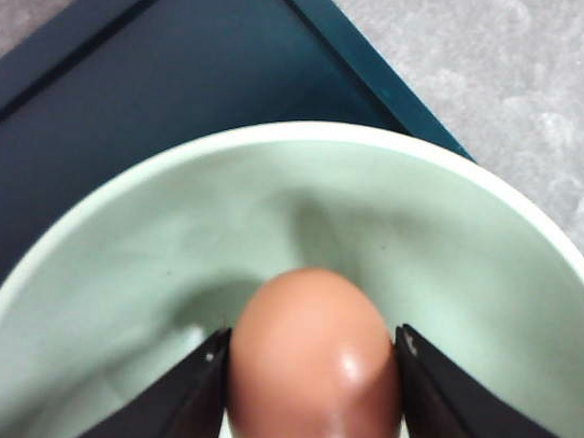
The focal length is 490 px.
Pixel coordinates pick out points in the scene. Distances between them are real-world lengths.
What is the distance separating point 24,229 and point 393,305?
0.11 metres

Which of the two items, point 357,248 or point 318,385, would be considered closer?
point 318,385

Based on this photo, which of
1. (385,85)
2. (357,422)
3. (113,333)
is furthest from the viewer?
(385,85)

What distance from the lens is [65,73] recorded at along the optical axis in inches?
6.03

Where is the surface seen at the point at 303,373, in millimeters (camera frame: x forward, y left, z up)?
(98, -2, -31)

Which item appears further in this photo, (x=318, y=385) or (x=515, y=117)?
(x=515, y=117)

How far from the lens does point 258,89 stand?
0.512 ft

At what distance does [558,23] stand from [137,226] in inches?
6.14

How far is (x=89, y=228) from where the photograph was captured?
96mm

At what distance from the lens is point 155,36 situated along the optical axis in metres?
0.16

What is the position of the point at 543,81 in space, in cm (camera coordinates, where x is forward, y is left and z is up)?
(16.5, -8.6, 4.7)

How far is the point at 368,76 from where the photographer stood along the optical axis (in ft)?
0.51

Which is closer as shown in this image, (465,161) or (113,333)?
(465,161)

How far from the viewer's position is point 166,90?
0.507 feet

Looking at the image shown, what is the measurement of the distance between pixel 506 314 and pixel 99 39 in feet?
0.46

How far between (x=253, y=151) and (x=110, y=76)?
79 mm

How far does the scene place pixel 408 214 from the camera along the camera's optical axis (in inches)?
4.64

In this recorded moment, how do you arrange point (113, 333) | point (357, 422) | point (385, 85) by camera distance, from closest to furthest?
point (357, 422)
point (113, 333)
point (385, 85)

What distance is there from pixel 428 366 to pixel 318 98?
9.1 cm

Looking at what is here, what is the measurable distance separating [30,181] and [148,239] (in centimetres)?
6.2

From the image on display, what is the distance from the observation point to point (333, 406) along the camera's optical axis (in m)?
0.10

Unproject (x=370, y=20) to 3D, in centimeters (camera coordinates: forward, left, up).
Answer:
(16.3, -2.6, 6.6)

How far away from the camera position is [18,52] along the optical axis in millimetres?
150
